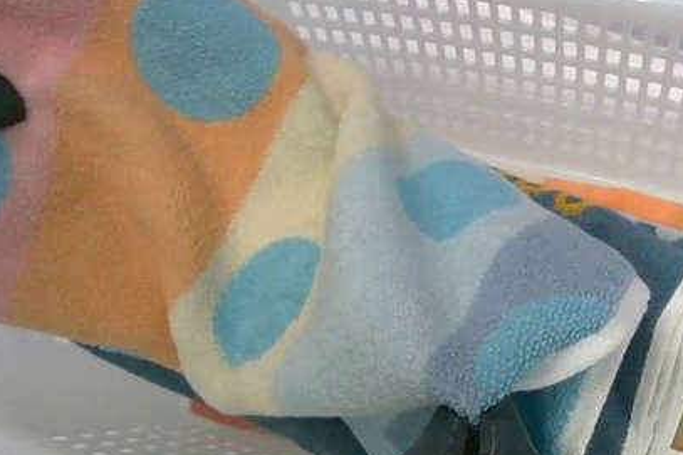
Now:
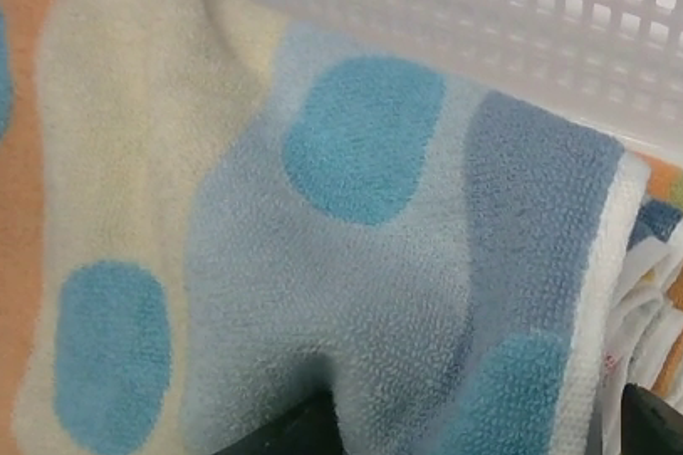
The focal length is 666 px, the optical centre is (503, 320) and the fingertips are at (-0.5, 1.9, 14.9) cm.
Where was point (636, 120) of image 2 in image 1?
[659, 176]
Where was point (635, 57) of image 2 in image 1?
[655, 134]
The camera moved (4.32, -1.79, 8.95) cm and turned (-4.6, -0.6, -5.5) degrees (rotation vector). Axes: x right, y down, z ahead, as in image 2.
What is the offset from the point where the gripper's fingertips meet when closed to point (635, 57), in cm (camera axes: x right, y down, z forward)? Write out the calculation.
Same point in image 1: (655, 134)
Lens distortion: small
Corrected for the turn = (655, 134) rotated by (4.6, 0.6, 5.5) degrees = (687, 91)
Parallax in x = 687 - 635 = 52 px
Pixels from centre = 687 - 503 = 184 px
Depth = (focal length × move right - pixels from centre × move ahead) / parallax = (666 × 4.32 - 184 × 8.95) / 52 = (2877.12 - 1646.8) / 52 = 1230.32 / 52 = 23.7 cm
Right of the camera = (x - centre x) × depth / focal length = (635 - 503) × 23.7 / 666 = 4.7 cm
Down from the camera = (y - centre y) × depth / focal length = (57 - 320) × 23.7 / 666 = -9.4 cm
Offset = (right, down, depth) - fingertips = (4.7, -9.4, 23.7) - (-0.5, 1.9, 14.9) = (5.2, -11.3, 8.8) cm
Between the fingers? no
